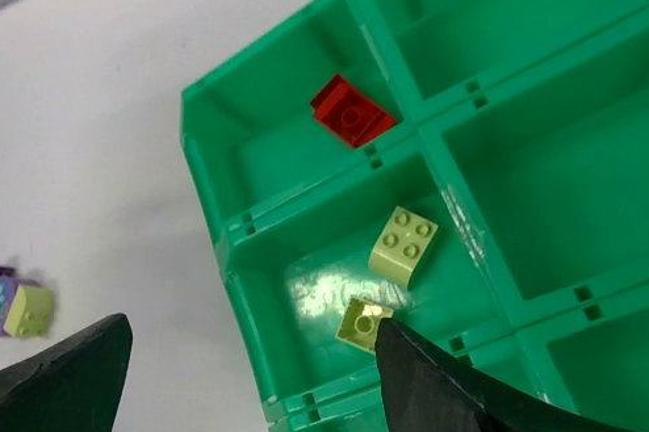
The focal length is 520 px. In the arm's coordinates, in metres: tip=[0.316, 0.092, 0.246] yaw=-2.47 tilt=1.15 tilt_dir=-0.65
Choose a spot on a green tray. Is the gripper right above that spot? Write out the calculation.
Green tray: at (523, 70)
Where the gripper would land: (427, 354)
Gap right in the picture ≈ 0.076 m
Gap up in the picture ≈ 0.140 m
Picture right, in the arm's axes = (cos(yaw), sin(yaw)) = (cos(-2.47), sin(-2.47)) = (-0.783, -0.622)
Picture up, in the arm's axes = (-sin(yaw), cos(yaw)) = (0.622, -0.783)
Move = gap right · picture right + gap up · picture up = 0.076 · (-0.783, -0.622) + 0.140 · (0.622, -0.783) = (0.028, -0.157) m
Goal = tip + move = (0.316, 0.092) + (0.028, -0.157) = (0.344, -0.065) m
Distance to move = √(0.028² + (-0.157)²) = 0.159 m
Lined up (within 0.02 m)? 0.159 ≥ 0.02, so no
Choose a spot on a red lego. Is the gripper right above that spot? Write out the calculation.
Red lego: at (356, 120)
Where the gripper would land: (427, 354)
Gap right in the picture ≈ -0.028 m
Gap up in the picture ≈ 0.155 m
Picture right, in the arm's axes = (cos(yaw), sin(yaw)) = (cos(-2.47), sin(-2.47)) = (-0.783, -0.622)
Picture up, in the arm's axes = (-sin(yaw), cos(yaw)) = (0.622, -0.783)
Move = gap right · picture right + gap up · picture up = -0.028 · (-0.783, -0.622) + 0.155 · (0.622, -0.783) = (0.118, -0.104) m
Goal = tip + move = (0.316, 0.092) + (0.118, -0.104) = (0.434, -0.012) m
Distance to move = √(0.118² + (-0.104)²) = 0.157 m
Lined up (within 0.02 m)? 0.157 ≥ 0.02, so no
